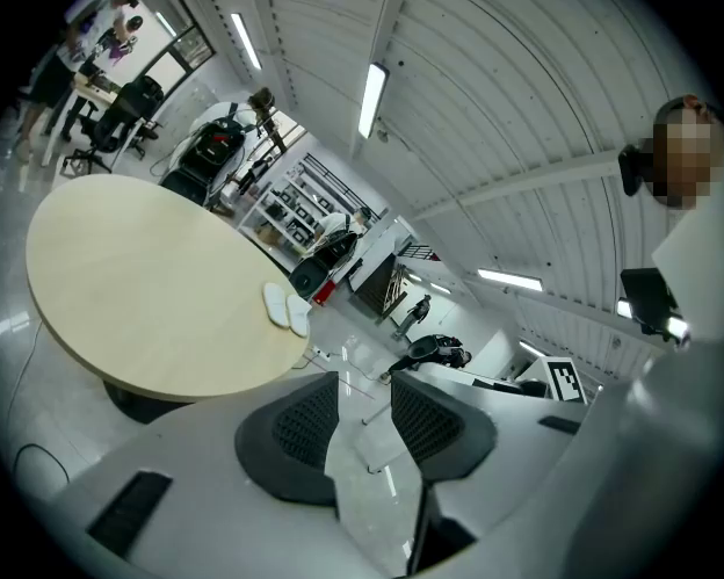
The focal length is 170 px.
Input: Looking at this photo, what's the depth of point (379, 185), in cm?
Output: Roughly 370.9 cm from the viewpoint.
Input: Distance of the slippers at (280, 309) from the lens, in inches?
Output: It's 24.1 in away.
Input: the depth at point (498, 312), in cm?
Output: It's about 437.5 cm away.
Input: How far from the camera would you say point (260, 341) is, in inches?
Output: Approximately 17.4 in.
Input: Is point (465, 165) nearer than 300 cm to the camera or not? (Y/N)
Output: Y.
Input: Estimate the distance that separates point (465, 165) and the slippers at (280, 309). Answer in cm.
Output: ~265.1 cm
